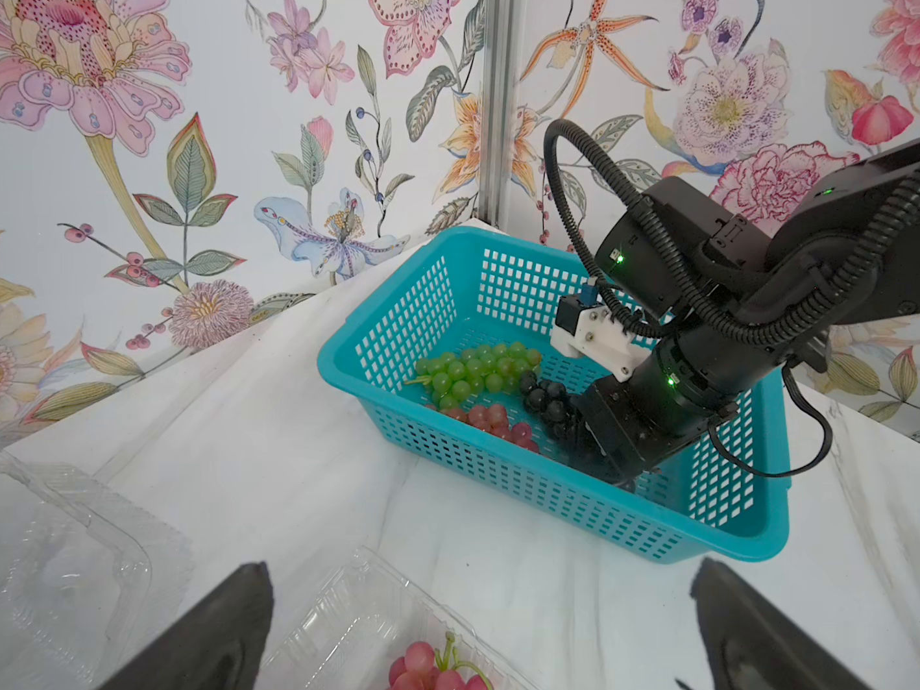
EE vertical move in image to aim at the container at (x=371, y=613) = Down
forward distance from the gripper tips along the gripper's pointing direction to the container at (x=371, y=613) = 13.7 centimetres
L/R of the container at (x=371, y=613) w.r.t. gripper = Left
